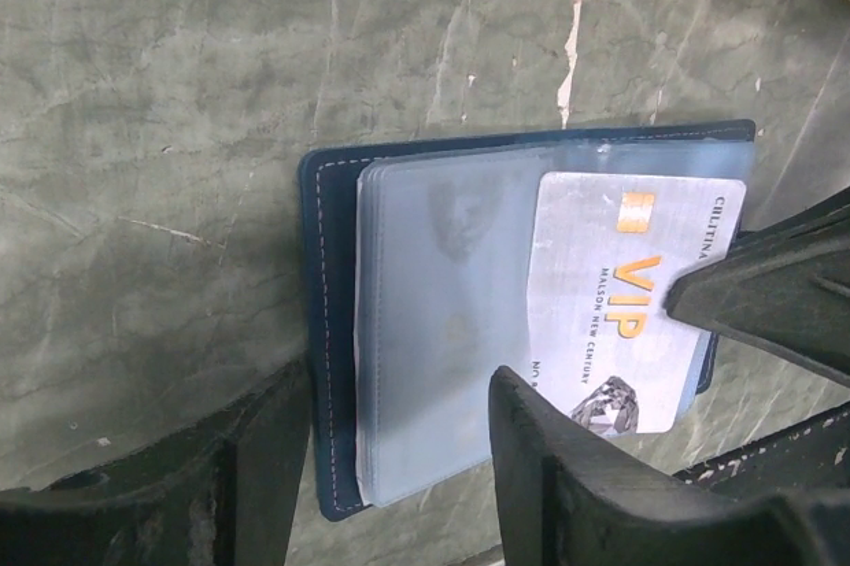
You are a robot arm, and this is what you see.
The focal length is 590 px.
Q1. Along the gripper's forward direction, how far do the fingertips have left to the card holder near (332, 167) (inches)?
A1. 1.1 inches

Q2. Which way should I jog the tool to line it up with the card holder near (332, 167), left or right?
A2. Left

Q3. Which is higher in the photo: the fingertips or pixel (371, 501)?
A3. The fingertips

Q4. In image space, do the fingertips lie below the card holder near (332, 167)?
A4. Yes

